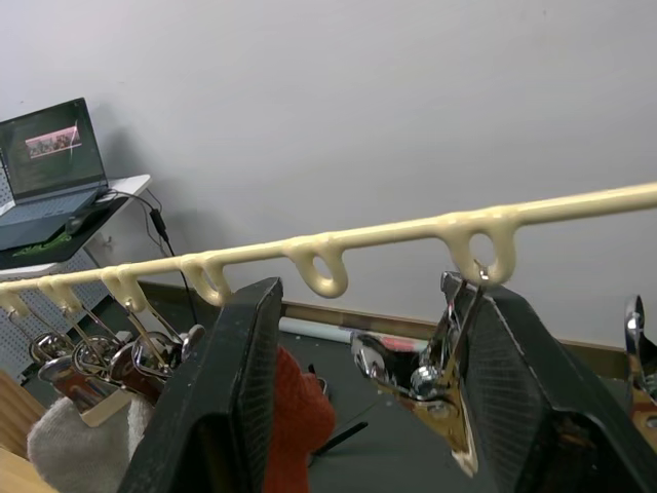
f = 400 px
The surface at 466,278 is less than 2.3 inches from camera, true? no
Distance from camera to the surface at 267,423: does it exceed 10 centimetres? no
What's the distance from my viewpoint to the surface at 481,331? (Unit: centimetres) roughly 8.3 centimetres
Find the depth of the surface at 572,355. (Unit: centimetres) roughly 6.7 centimetres
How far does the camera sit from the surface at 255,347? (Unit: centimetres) roughly 7.1 centimetres
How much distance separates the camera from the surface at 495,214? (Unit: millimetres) roughly 92 millimetres
